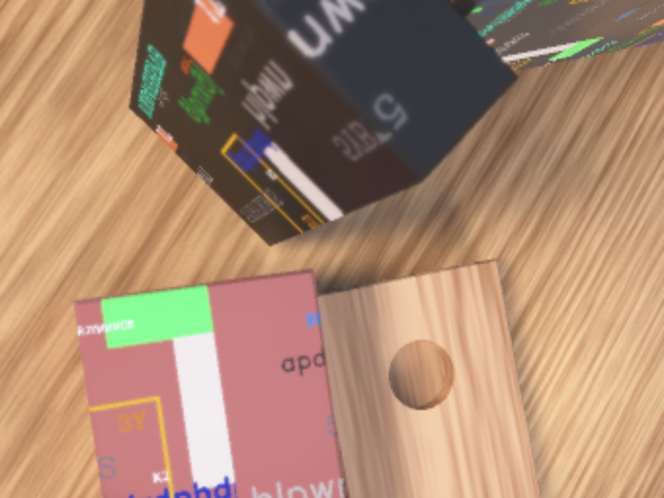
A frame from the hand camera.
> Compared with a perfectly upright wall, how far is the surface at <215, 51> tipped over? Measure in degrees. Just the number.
0
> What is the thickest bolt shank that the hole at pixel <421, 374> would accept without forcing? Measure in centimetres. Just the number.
1.6
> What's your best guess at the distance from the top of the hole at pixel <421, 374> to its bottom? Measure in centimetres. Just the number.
0.6
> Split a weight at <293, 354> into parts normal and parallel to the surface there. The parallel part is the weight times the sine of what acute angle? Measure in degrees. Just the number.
0
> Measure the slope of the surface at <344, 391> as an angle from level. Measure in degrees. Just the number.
0
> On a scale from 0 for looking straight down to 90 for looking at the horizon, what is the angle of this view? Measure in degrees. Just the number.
17
